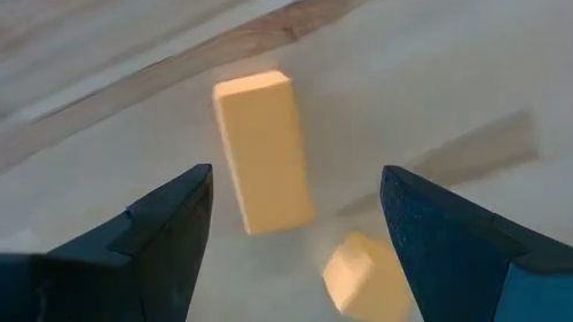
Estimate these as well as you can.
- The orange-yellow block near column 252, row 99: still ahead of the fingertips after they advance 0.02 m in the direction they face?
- yep
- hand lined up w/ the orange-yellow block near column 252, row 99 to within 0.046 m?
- yep
